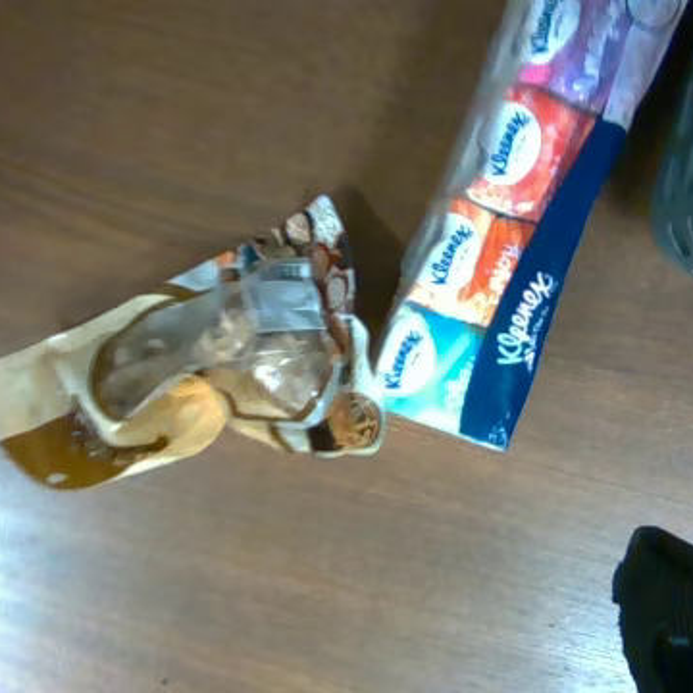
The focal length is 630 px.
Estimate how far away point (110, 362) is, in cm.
33.6
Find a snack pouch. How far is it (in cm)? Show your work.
Position in the image: (231, 349)
Edge pixels: (34, 476), (355, 320)
Size in the image = sqrt((355 - 34)^2 + (476 - 320)^2) = 357 px
Real size: about 17.9 cm
Distance from the camera = focal length * real size / size in the image = 630 * 17.9 / 357 = 31.6 cm
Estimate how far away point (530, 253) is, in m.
0.284
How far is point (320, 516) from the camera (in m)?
0.364
